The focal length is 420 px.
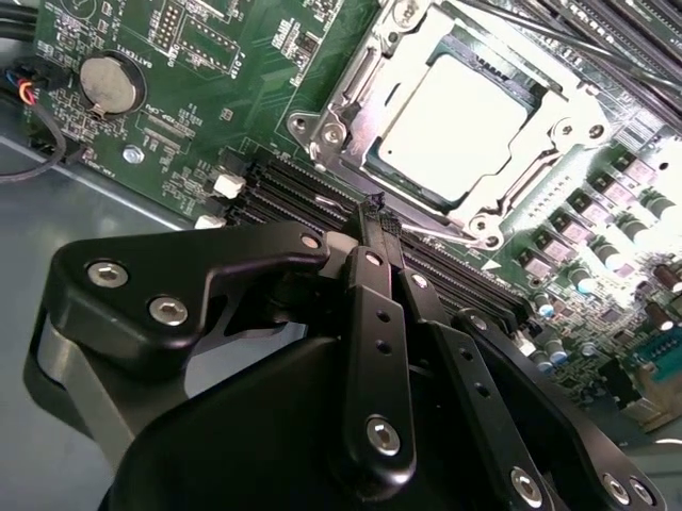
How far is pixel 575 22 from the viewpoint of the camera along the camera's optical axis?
133 millimetres

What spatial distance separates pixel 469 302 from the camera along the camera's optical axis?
19.7 centimetres

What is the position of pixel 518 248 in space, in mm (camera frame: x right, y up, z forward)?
(78, 2, 183)

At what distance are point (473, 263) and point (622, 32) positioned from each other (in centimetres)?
9.8

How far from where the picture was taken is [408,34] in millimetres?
134

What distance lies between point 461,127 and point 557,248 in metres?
0.068

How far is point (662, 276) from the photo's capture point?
0.180 m

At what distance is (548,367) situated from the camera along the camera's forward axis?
0.209 m

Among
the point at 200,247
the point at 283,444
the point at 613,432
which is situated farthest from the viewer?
the point at 613,432

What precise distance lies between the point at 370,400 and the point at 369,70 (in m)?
0.113

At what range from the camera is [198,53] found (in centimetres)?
14.8

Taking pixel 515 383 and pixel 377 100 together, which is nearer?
pixel 515 383

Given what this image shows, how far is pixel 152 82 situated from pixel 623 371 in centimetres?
24.7

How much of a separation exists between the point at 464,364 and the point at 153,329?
62 mm

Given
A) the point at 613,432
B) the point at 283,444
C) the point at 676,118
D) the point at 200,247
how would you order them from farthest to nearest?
the point at 613,432, the point at 676,118, the point at 200,247, the point at 283,444

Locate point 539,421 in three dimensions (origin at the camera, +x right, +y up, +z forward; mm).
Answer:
(45, -37, 93)

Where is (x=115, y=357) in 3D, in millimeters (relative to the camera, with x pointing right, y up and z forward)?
(-36, -17, 68)

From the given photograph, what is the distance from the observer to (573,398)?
0.230 meters

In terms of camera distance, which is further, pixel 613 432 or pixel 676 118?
pixel 613 432

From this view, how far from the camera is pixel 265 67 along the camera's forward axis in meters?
0.149

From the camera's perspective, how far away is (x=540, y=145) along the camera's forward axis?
153mm

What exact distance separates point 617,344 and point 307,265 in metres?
0.184

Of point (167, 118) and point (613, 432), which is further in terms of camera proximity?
point (613, 432)
